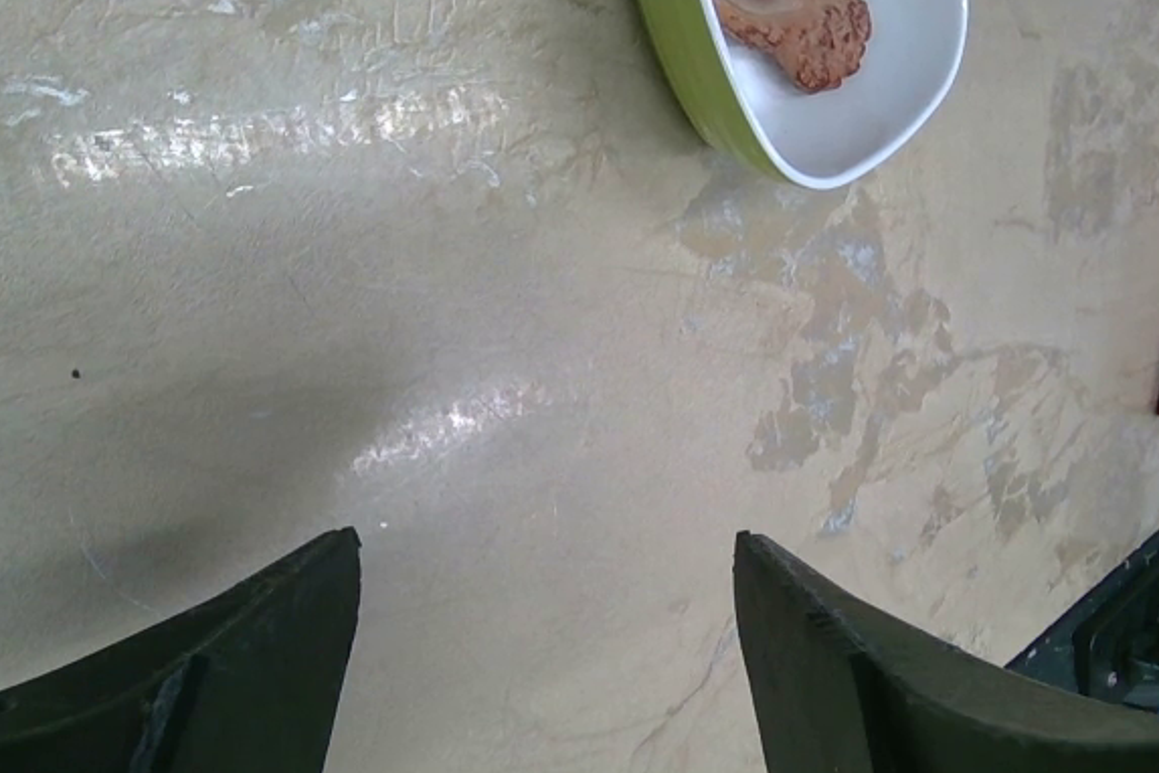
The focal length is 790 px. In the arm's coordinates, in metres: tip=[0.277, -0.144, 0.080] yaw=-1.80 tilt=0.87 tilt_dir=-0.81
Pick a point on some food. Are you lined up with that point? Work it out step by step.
Food: pixel (783, 11)
Going straight down, the gripper lands at: (406, 476)
Gap right in the image ≈ 0.108 m
Gap up in the image ≈ 0.129 m
Image right, in the arm's axes = (cos(yaw), sin(yaw)) = (cos(-1.80), sin(-1.80)) = (-0.227, -0.974)
Image up, in the arm's axes = (-sin(yaw), cos(yaw)) = (0.974, -0.227)
Move = gap right × image right + gap up × image up = 0.108 × (-0.227, -0.974) + 0.129 × (0.974, -0.227) = (0.101, -0.134) m
Goal = tip + move = (0.277, -0.144) + (0.101, -0.134) = (0.378, -0.278) m
Length of the move = √(0.101² + (-0.134)²) = 0.168 m
Lined up (within 0.02 m)? 0.168 ≥ 0.02, so no
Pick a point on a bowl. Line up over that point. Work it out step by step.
Bowl: pixel (824, 138)
Going straight down, the gripper lands at: (406, 476)
Gap right in the image ≈ 0.121 m
Gap up in the image ≈ 0.094 m
Image right, in the arm's axes = (cos(yaw), sin(yaw)) = (cos(-1.80), sin(-1.80)) = (-0.227, -0.974)
Image up, in the arm's axes = (-sin(yaw), cos(yaw)) = (0.974, -0.227)
Move = gap right × image right + gap up × image up = 0.121 × (-0.227, -0.974) + 0.094 × (0.974, -0.227) = (0.064, -0.139) m
Goal = tip + move = (0.277, -0.144) + (0.064, -0.139) = (0.341, -0.283) m
Length of the move = √(0.064² + (-0.139)²) = 0.153 m
Lined up before the move (within 0.02 m)? 0.153 ≥ 0.02, so no
